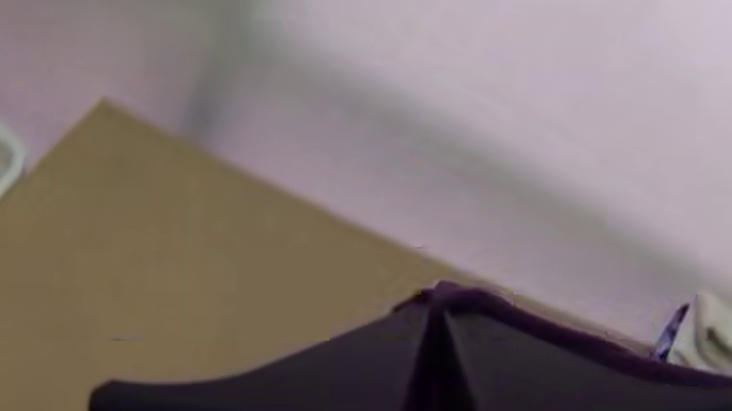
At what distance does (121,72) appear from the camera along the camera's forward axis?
62.5 cm

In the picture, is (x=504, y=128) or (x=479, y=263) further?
(x=479, y=263)

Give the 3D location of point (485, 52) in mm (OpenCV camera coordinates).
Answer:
(144, -189, 579)

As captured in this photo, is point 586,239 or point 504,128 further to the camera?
point 586,239

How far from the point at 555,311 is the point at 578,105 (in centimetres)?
34.5

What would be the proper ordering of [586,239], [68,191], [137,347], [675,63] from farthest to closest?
[586,239] > [675,63] > [68,191] > [137,347]

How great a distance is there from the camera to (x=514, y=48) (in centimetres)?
57.1

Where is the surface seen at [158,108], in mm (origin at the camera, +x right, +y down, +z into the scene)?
(-298, -134, 656)

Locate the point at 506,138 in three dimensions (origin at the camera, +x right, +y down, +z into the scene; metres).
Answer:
(0.188, -0.090, 0.644)

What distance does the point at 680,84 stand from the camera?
56.7cm

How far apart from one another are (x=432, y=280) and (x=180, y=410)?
62.2 cm

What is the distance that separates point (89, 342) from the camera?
36.8cm

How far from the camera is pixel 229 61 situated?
0.61m

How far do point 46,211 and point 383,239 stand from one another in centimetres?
42.4

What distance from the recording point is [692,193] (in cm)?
66.5

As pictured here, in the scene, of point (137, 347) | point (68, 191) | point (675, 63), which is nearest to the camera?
point (137, 347)

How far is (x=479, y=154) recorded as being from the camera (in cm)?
66.0

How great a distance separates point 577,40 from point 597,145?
0.16m

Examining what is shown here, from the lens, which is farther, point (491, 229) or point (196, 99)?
point (491, 229)

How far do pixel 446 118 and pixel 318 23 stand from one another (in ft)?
0.68

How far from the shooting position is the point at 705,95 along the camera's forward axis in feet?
1.88

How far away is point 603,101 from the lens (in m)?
0.60

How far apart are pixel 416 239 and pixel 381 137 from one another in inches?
6.93
